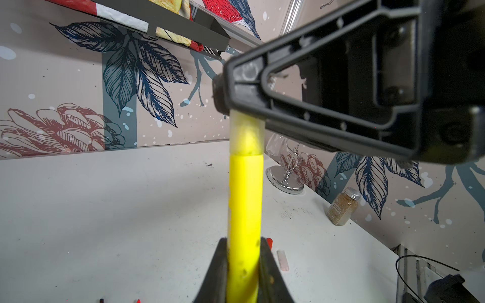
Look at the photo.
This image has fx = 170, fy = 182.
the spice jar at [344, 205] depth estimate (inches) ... 20.7
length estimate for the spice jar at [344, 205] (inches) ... 4.8
